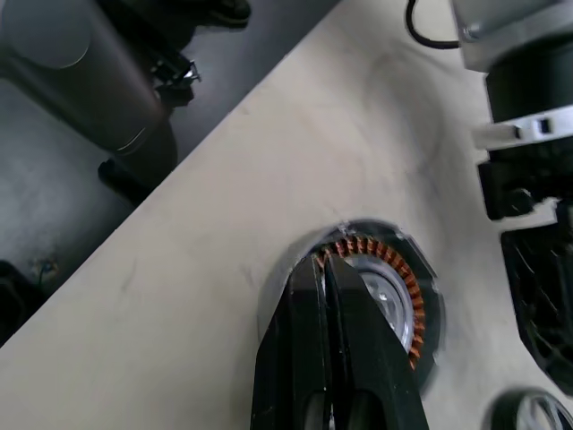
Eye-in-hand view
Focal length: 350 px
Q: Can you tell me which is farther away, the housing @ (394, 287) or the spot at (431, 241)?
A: spot at (431, 241)
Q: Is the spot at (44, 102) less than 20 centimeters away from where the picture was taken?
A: Nope.
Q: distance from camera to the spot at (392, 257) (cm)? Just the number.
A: 15.2
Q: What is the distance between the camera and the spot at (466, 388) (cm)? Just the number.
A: 19.6
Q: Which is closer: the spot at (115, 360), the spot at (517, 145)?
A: spot at (115, 360)
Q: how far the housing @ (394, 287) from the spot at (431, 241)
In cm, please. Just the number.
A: 7.3
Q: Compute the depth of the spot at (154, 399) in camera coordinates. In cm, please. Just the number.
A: 12.8
